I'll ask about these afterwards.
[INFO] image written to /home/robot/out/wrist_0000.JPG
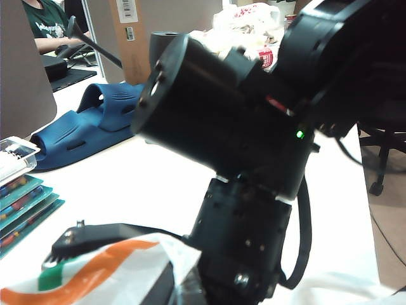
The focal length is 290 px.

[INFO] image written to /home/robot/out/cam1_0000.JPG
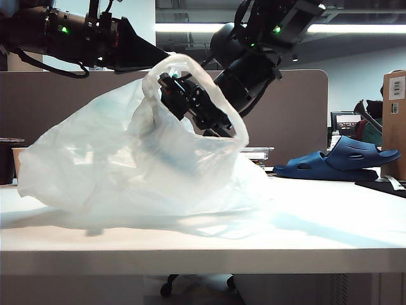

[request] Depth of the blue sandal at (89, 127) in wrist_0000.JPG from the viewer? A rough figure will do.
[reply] approximately 0.59 metres
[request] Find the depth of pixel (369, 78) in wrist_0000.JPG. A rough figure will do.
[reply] approximately 0.15 metres
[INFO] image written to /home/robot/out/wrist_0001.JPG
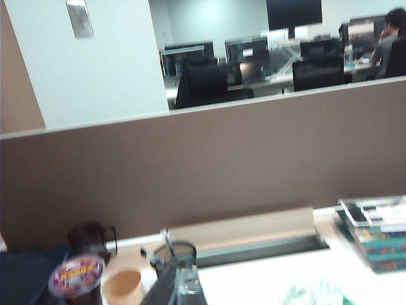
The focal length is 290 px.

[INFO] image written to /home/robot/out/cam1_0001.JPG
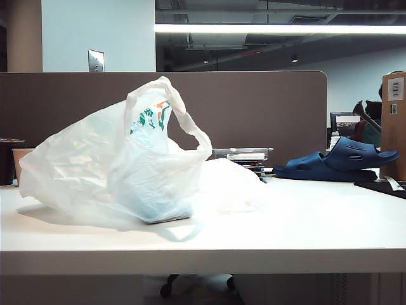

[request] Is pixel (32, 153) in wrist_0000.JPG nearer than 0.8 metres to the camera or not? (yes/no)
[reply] yes
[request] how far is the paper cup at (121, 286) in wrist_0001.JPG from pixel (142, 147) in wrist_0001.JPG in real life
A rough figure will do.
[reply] approximately 0.29 metres
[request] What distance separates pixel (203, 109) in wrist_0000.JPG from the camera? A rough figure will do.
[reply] approximately 0.14 metres
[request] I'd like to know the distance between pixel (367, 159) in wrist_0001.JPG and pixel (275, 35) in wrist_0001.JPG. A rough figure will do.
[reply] approximately 3.70 metres
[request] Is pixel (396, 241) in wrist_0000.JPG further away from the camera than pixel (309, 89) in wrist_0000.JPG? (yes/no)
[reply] yes
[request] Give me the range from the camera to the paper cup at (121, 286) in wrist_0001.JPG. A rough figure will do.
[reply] approximately 0.54 metres
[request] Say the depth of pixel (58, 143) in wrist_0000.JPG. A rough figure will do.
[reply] approximately 0.56 metres
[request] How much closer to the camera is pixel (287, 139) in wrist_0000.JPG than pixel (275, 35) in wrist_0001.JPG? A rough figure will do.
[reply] 3.83 metres
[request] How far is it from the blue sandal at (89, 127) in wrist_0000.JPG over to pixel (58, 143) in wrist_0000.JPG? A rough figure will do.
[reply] approximately 0.06 metres
